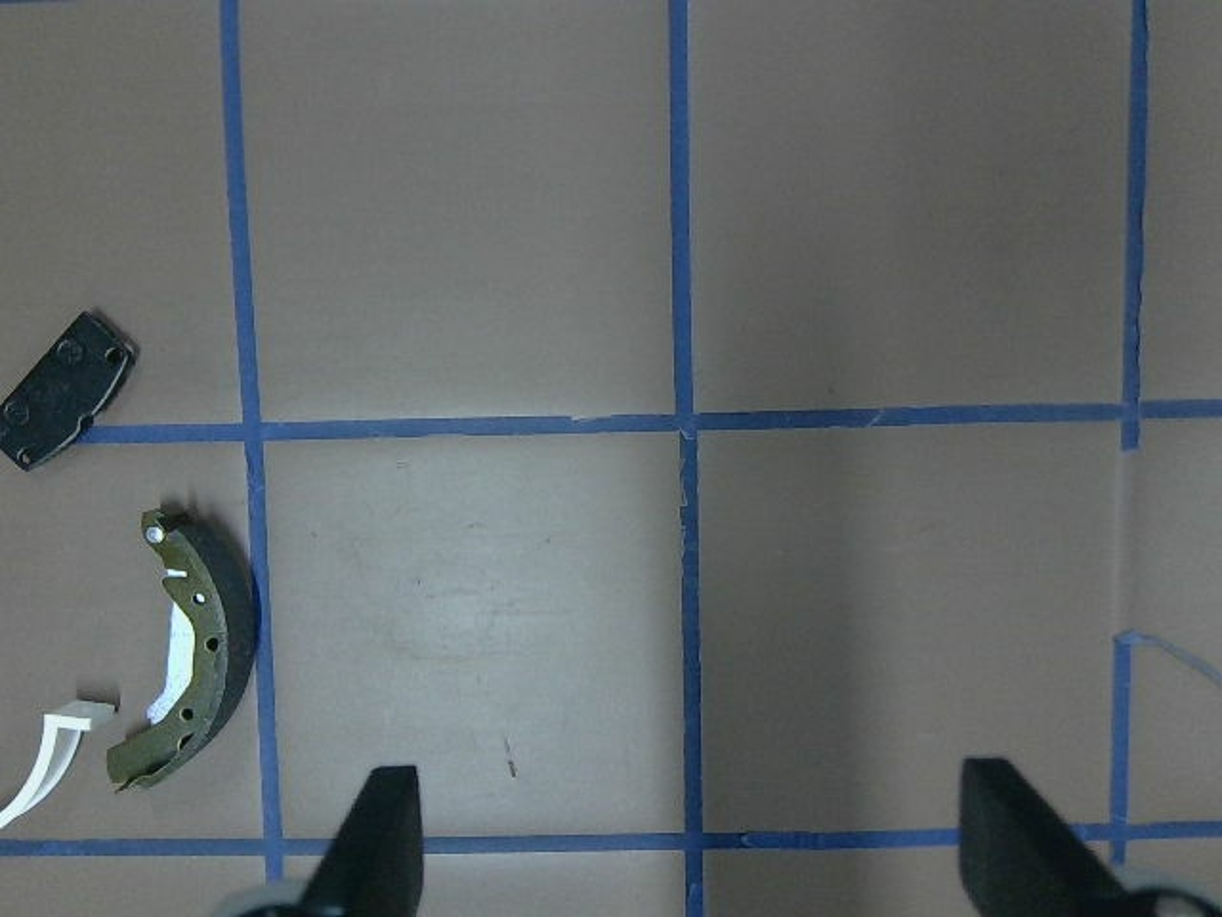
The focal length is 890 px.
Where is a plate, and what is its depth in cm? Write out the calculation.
Position in the image: (67, 386)
Opposite edges: (32, 365), (94, 419)
Span in the image = sqrt((94 - 32)^2 + (419 - 365)^2) = 82 px
Physical span: about 4.3 cm
Distance from the camera = focal length * physical span / span in the image = 890 * 4.3 / 82 = 46.7 cm
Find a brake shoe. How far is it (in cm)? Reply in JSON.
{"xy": [189, 648], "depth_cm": 48.4}
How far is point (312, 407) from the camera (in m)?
0.486
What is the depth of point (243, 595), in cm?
48.6
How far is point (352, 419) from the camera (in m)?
0.487
